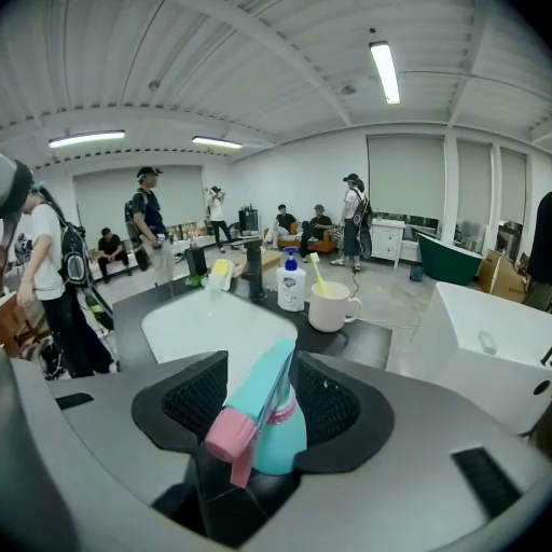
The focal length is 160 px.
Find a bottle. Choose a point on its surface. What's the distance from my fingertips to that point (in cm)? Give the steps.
Where the fingertips would meet: pixel (247, 350), depth: about 10.7 cm
Bottle: pixel (289, 276), depth: about 37.9 cm
Ahead = object depth - fingertip depth = 37.9 - 10.7 = 27.2 cm
Right of the fingertips: about 8.2 cm
Down from the fingertips: about -4.7 cm
Distance = sqrt(ahead^2 + right^2 + down^2) = sqrt(27.2^2 + 8.2^2 + (-4.7)^2) = 28.8 cm
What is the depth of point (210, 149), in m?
3.73
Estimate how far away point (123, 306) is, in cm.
48.3
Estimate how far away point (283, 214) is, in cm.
369.5
